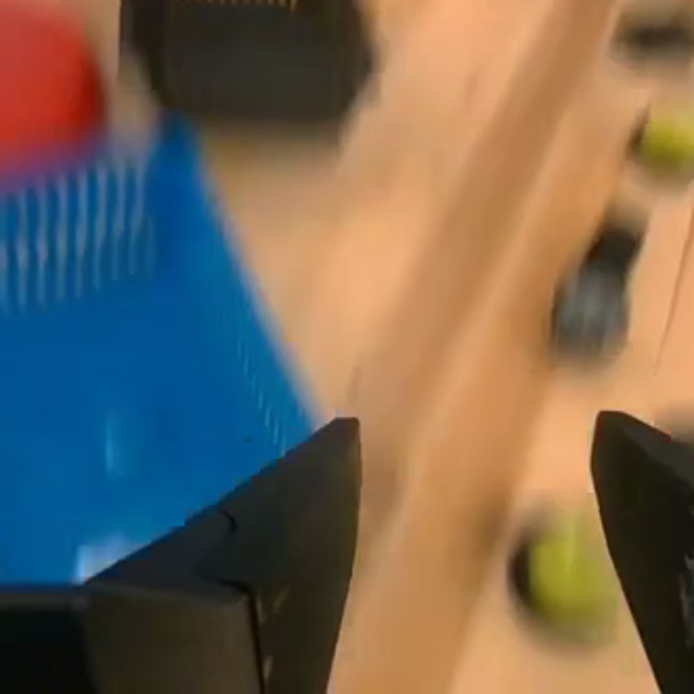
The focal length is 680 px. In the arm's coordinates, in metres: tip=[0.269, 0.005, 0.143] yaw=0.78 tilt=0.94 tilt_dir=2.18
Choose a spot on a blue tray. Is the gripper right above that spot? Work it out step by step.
Blue tray: pixel (80, 388)
Going straight down, the gripper lands at: (356, 612)
Gap right in the image ≈ -0.107 m
Gap up in the image ≈ 0.071 m
Image right, in the arm's axes = (cos(yaw), sin(yaw)) = (cos(0.78), sin(0.78)) = (0.711, 0.703)
Image up, in the arm's axes = (-sin(yaw), cos(yaw)) = (-0.703, 0.711)
Move = gap right · image right + gap up · image up = -0.107 · (0.711, 0.703) + 0.071 · (-0.703, 0.711) = (-0.126, -0.025) m
New position = tip + move = (0.269, 0.005) + (-0.126, -0.025) = (0.143, -0.020) m
Length of the move = √((-0.126)² + (-0.025)²) = 0.128 m
Lined up (within 0.02 m)? 0.128 ≥ 0.02, so no
